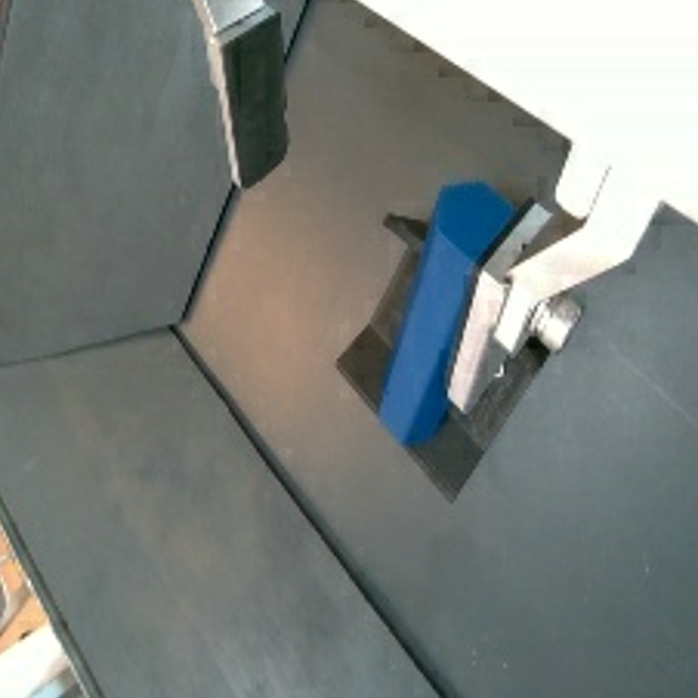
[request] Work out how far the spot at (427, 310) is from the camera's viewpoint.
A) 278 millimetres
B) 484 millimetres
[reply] A
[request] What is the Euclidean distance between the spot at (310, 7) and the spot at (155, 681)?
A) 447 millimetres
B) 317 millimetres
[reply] A
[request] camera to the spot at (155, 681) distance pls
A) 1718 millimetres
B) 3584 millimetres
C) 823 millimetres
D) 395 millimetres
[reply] D
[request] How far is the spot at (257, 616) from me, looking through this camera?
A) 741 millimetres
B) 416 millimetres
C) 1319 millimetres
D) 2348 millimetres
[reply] B
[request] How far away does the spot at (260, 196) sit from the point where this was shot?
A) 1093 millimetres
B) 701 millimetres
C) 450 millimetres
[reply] C
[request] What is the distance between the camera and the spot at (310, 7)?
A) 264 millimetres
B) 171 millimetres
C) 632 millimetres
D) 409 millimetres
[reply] D
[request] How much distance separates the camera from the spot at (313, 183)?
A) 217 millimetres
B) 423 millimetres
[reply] B
